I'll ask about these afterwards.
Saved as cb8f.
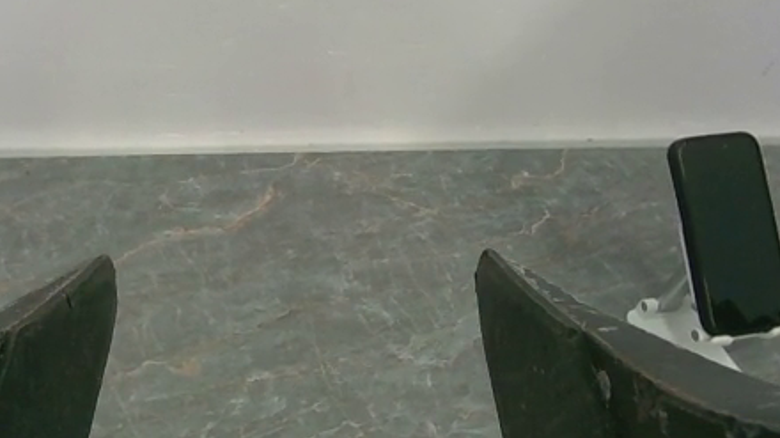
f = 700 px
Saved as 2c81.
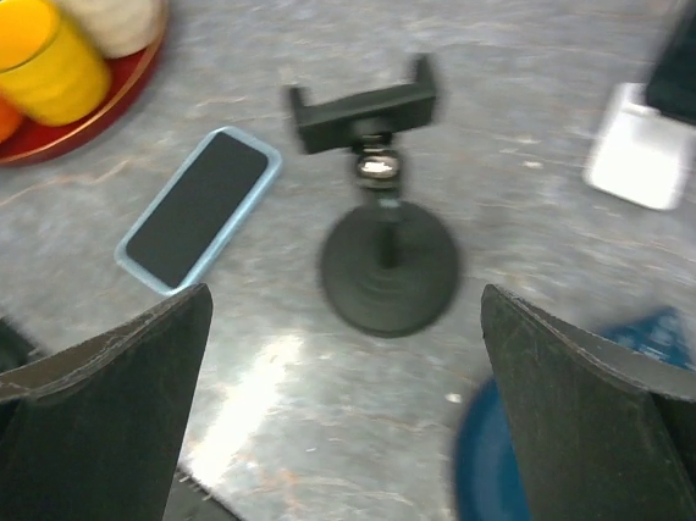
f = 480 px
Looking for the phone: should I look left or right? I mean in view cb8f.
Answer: right
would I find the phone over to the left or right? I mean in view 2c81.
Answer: left
